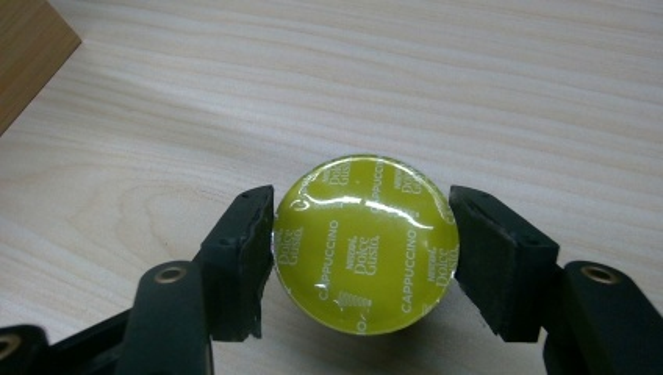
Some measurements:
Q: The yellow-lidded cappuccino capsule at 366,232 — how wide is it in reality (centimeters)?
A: 4.4 centimeters
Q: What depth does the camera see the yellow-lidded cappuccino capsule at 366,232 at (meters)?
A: 0.081 meters
